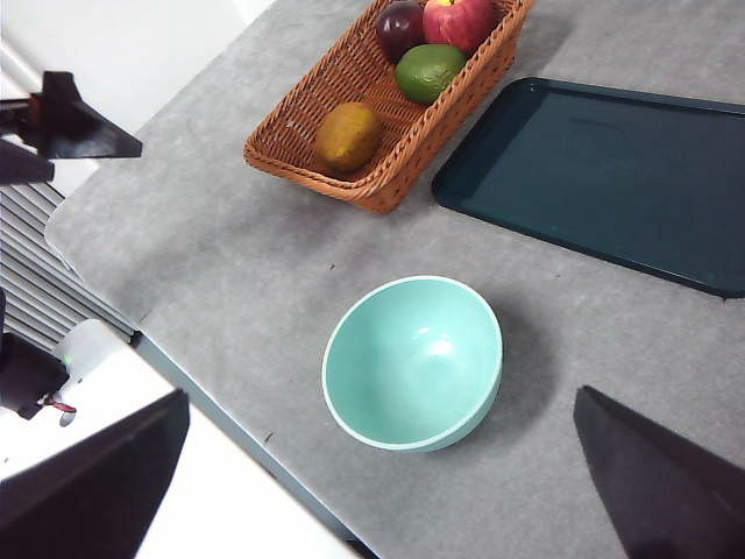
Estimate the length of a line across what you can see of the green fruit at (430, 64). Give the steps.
Physical span ≈ 6.1 cm
Endpoints: (404, 93), (449, 45)
Span in the image = √((449 - 404)² + (93 - 45)²) = 66 px
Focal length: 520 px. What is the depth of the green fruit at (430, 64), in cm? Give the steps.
Distance from the camera = focal length · physical span / span in the image = 520 · 6.1 / 66 = 48.1 cm
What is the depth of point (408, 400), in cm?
37.3
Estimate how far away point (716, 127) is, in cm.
40.0
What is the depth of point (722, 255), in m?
0.344
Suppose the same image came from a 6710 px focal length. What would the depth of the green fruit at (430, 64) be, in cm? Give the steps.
Distance from the camera = focal length · physical span / span in the image = 6710 · 6.1 / 66 = 620.2 cm
